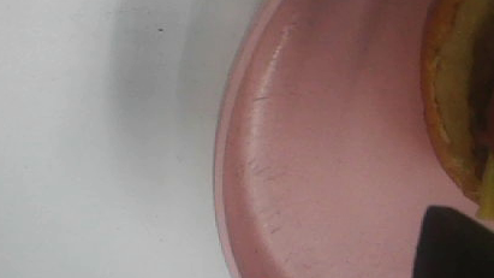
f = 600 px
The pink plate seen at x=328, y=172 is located 0.113 metres from the end effector's fingertips.
